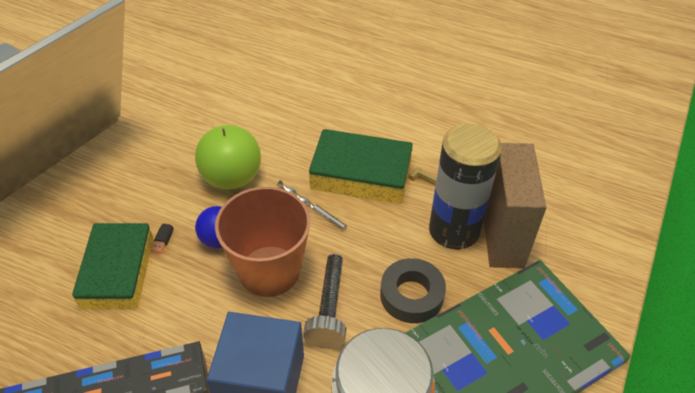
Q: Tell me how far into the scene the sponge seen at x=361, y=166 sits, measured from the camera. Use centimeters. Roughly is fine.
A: About 73cm
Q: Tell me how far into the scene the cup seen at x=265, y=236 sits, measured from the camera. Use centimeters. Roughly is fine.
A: About 69cm
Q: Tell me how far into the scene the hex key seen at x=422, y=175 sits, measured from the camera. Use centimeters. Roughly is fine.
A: About 76cm
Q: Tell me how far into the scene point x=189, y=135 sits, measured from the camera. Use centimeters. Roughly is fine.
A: About 81cm
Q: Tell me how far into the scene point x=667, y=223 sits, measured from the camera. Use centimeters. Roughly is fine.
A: About 157cm
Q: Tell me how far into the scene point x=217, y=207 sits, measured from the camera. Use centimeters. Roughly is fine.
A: About 68cm
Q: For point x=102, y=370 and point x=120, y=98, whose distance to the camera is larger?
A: Point x=120, y=98
